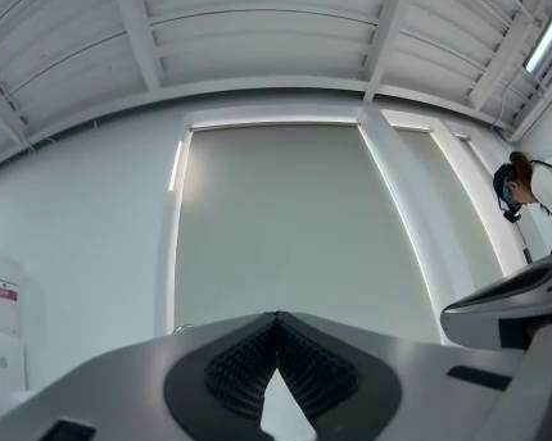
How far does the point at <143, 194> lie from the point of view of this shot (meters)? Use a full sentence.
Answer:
Along the camera's viewing axis, the point at <143, 194> is 1.0 m out.
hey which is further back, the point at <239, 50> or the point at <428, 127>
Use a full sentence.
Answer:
Depth comparison of the point at <239, 50> and the point at <428, 127>: the farther is the point at <428, 127>.
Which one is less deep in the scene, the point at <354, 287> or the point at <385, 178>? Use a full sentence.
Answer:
Of the point at <354, 287> and the point at <385, 178>, the shallower in depth is the point at <354, 287>.
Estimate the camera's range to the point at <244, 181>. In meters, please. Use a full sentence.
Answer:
The estimated depth of the point at <244, 181> from the camera is 1.3 m.
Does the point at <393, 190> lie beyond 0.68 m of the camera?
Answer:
Yes
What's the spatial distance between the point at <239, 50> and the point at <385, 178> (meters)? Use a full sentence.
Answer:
In the real scene, the point at <239, 50> and the point at <385, 178> are separated by 1.6 m, point to point.
